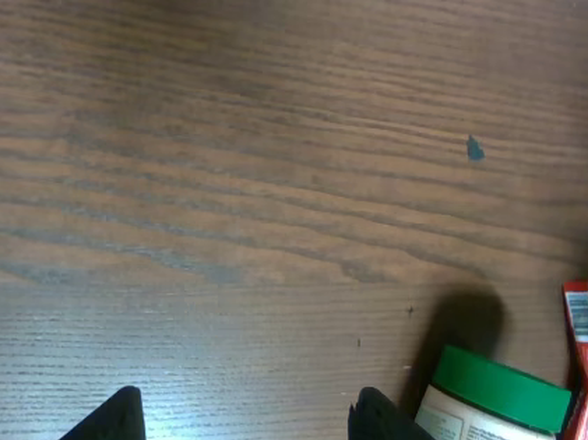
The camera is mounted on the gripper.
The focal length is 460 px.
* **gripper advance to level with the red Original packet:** 8 inches.
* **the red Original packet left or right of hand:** Right.
